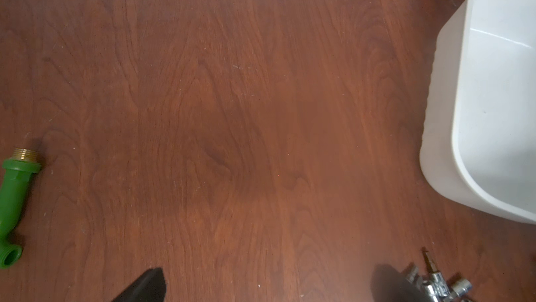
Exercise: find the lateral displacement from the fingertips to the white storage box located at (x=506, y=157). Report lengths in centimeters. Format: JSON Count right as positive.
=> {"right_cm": 27.7}
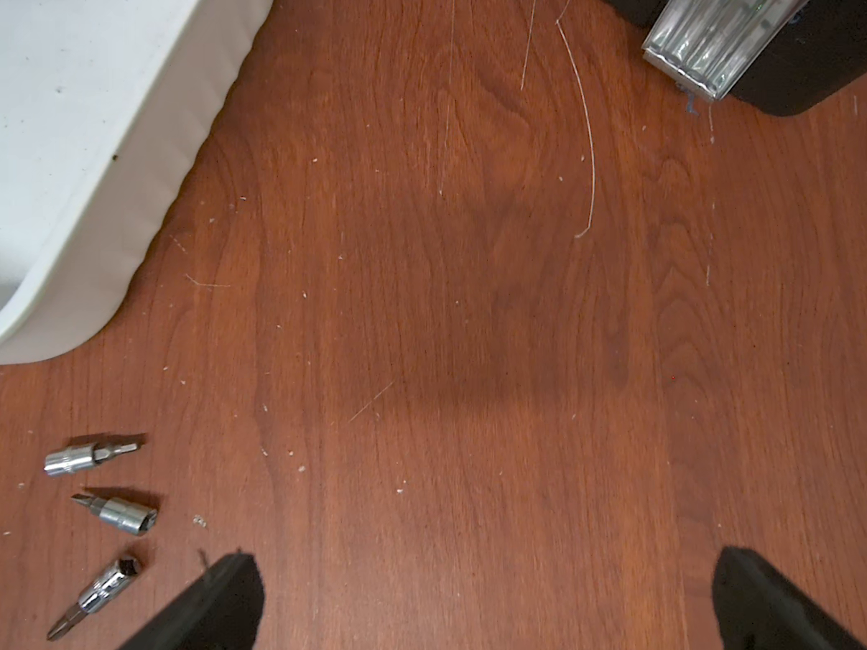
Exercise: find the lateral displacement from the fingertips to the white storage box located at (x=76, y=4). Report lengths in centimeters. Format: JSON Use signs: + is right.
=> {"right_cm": -20.5}
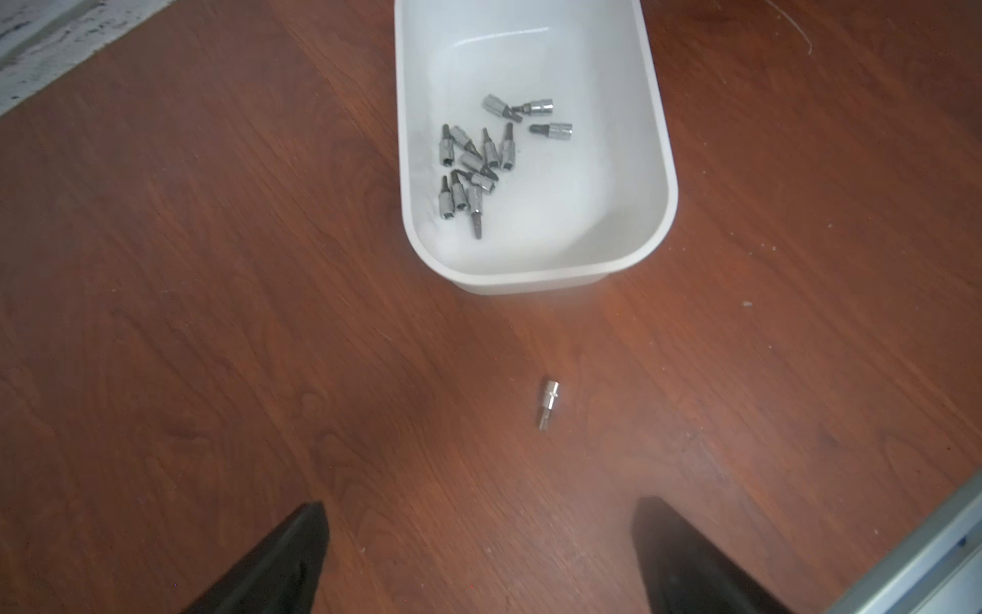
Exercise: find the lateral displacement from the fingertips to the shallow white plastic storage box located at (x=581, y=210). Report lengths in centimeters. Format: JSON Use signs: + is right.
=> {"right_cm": 7.8}
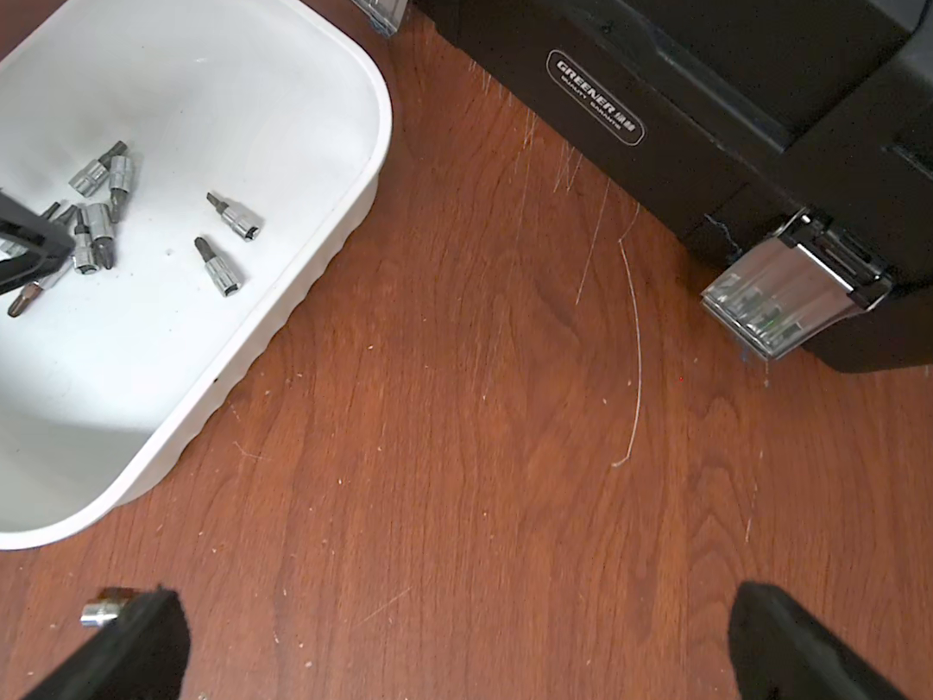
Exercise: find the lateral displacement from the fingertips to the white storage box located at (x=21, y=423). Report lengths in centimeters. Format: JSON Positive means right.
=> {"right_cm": -21.3}
